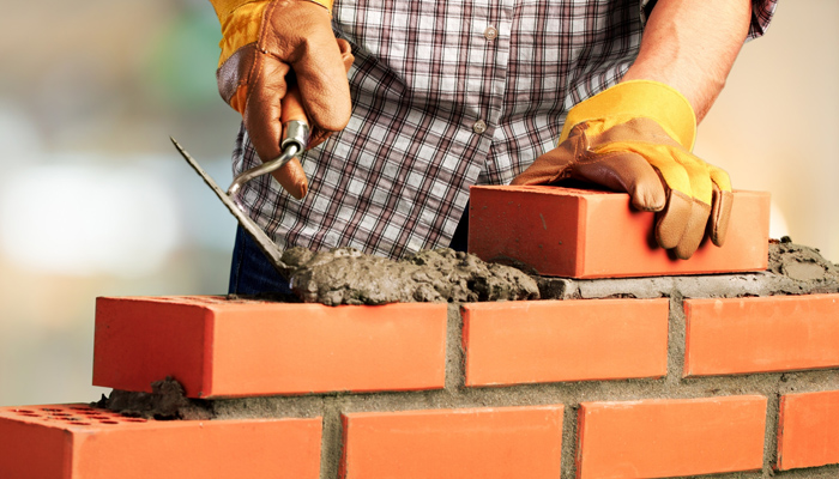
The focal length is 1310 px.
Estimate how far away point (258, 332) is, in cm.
86.5
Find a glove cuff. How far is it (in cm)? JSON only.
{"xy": [639, 107], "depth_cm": 110.0}
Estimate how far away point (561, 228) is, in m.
0.97
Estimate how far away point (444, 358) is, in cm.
91.5
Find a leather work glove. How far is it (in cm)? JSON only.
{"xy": [644, 162], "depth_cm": 98.7}
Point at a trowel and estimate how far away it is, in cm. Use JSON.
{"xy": [289, 153], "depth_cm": 102.2}
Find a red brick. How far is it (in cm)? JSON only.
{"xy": [266, 345], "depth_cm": 86.7}
